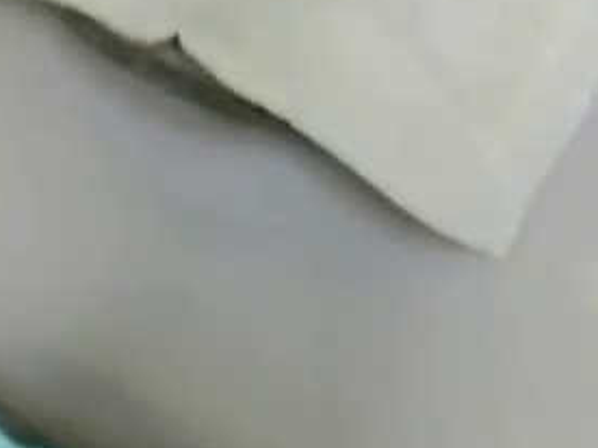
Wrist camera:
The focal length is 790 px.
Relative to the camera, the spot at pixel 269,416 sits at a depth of 0.344 metres.
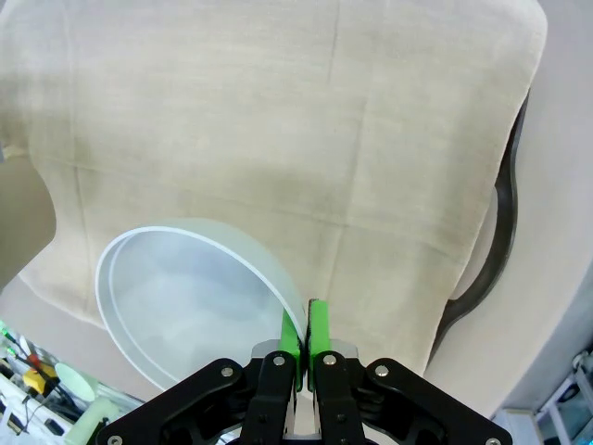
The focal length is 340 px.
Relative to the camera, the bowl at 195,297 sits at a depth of 0.175 metres.
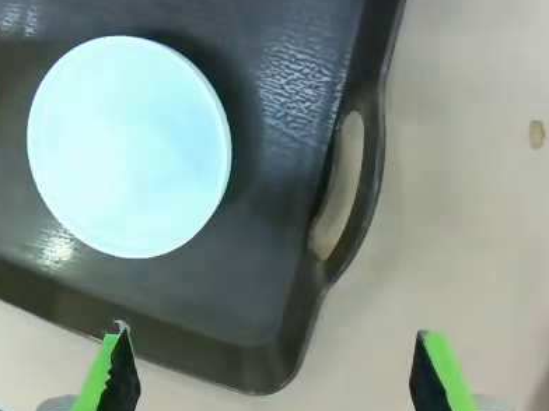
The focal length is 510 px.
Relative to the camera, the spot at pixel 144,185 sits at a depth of 0.251 metres.
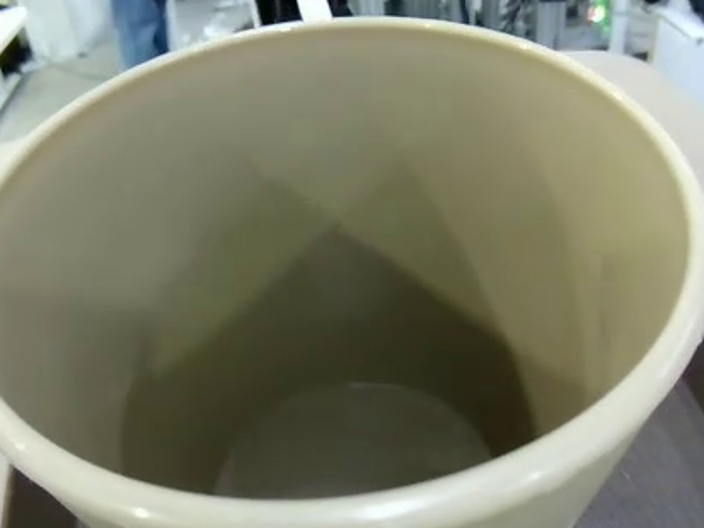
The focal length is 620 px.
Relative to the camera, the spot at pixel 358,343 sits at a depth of 0.139 metres.
